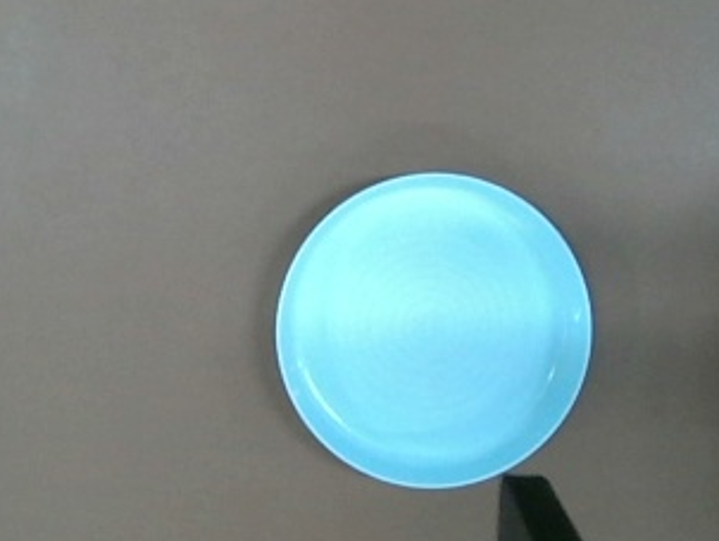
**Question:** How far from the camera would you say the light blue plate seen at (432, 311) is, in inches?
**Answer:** 21.9 inches

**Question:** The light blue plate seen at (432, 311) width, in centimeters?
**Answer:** 18.7 centimeters

